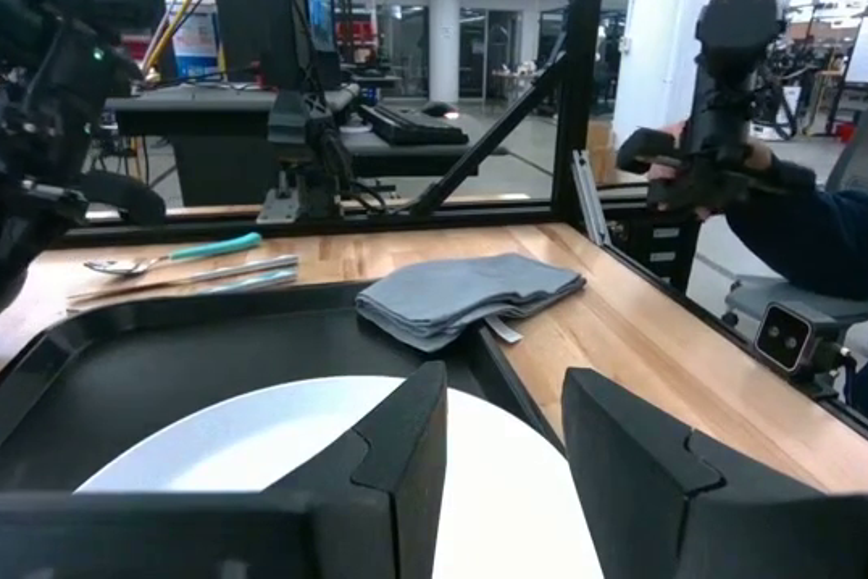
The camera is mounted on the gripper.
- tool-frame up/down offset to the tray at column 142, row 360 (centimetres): 14.5 down
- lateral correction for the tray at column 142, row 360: left
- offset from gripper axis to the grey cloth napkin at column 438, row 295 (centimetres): 3.0 to the left / 11.1 down
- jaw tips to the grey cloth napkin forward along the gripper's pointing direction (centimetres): 35.4
